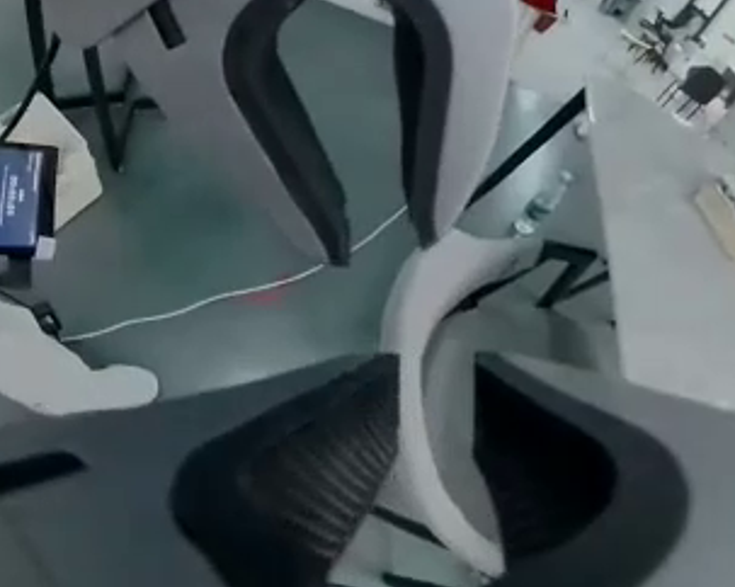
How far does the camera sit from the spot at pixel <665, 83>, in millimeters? 3095 mm.
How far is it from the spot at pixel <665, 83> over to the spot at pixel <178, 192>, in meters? 5.223 m.
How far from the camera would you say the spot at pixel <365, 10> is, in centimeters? 181.4 cm.
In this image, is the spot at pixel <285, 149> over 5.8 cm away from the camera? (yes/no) Yes.
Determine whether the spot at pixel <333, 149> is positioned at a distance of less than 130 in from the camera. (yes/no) Yes.
